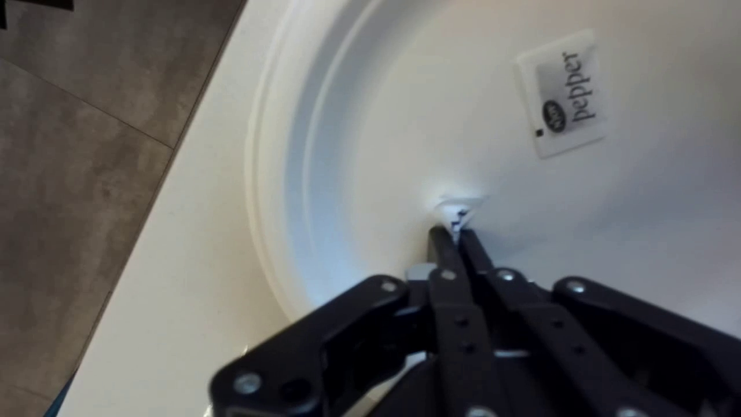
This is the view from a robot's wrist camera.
In this image, the depth of the white plate at (388, 138) is roughly 15.5 centimetres.
The flat white pepper packet at (571, 95) is at a depth of 15.0 centimetres.
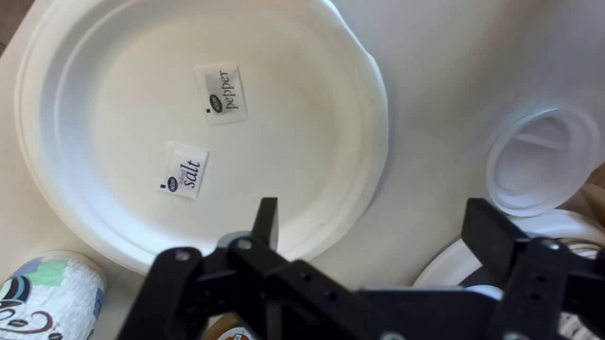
In this image, the depth of the salt packet at (186, 174) is roughly 24.4 centimetres.
The patterned paper cup at (56, 297) is at a depth of 21.8 centimetres.
